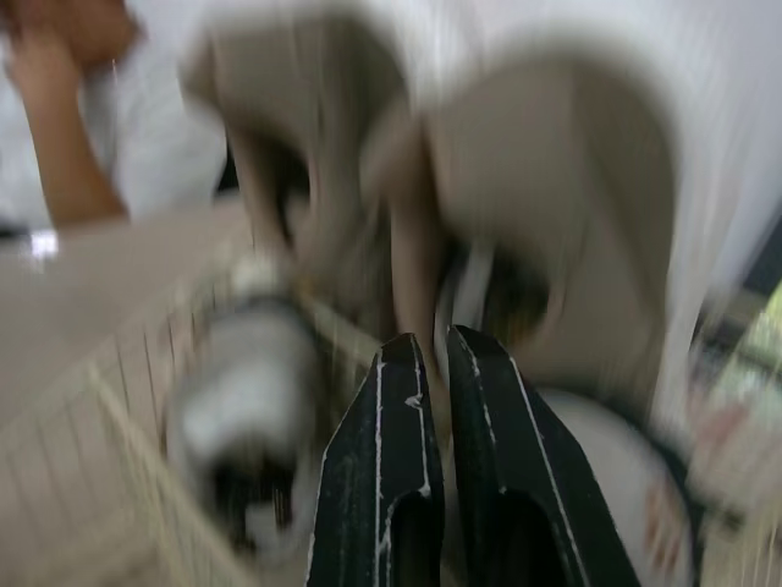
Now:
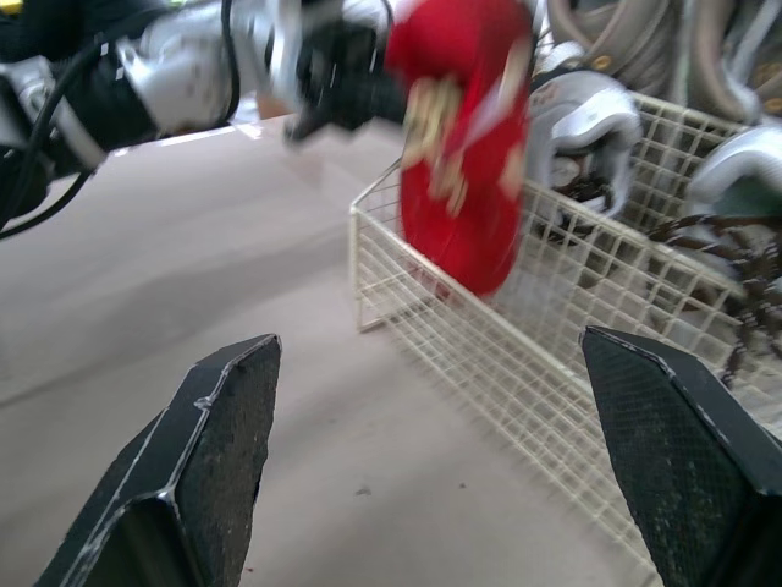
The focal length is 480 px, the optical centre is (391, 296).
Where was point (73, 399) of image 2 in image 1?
out of view
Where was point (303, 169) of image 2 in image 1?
[47, 328]
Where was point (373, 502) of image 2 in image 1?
out of view
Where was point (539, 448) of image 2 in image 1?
out of view
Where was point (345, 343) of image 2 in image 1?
out of view
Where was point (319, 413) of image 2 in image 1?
out of view
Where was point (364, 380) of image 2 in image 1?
out of view
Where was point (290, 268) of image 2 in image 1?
out of view
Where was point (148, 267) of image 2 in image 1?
out of view
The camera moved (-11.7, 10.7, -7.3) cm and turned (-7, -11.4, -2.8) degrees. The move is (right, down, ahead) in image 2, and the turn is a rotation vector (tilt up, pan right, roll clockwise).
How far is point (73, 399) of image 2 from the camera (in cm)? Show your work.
In image 1: out of view, so can't triangulate
Estimated depth ≈ 30.5 cm
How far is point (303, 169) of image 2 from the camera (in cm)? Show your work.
In image 1: (47, 328)
Lens distortion: small
Corrected for the turn = (47, 328) rotated by (7, 11.4, 2.8) degrees = (175, 256)
Disparity in x = 175 - 303 = -128 px
Pixels from centre = 175 - 391 = -216 px
Depth = (focal length × move right - pixels from centre × move ahead) / disparity = (480 × (-11.7) - (-216) × (-7.3)) / (-128) = (-5616 - 1576.8) / (-128) = -7192.8 / (-128) = 56.2 cm
